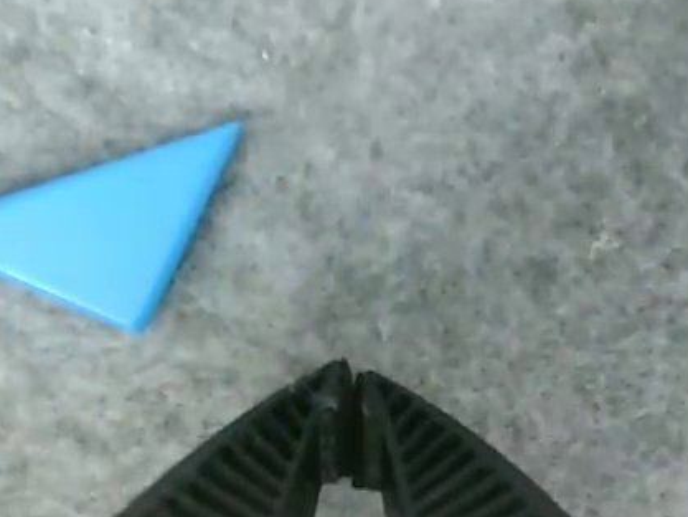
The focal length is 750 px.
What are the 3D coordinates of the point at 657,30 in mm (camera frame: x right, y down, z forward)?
(49, -36, 116)

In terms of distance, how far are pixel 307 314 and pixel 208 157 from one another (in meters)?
0.030

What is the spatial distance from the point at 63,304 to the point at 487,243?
6.7cm

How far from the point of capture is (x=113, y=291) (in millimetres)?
109

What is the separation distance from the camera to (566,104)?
0.384 ft

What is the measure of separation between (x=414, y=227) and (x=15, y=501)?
0.076m

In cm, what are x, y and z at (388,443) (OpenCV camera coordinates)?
(0.6, 2.5, 10.3)

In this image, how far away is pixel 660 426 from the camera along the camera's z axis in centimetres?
12.5

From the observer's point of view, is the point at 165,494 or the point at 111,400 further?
the point at 111,400

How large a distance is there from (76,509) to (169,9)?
0.079m

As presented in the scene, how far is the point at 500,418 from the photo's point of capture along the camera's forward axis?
124 mm

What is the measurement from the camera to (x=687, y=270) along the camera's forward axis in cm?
12.2

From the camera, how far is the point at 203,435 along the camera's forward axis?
0.397 ft

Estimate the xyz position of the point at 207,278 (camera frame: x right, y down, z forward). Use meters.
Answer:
(-0.021, 0.003, 0.118)

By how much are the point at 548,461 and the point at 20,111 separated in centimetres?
10.1

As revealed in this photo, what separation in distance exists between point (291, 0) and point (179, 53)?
1.9 cm

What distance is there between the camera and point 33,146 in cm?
11.5

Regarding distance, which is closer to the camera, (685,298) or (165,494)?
(165,494)

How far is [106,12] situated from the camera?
0.371 ft

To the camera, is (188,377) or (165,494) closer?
(165,494)

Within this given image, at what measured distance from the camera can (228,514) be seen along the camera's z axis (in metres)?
0.091
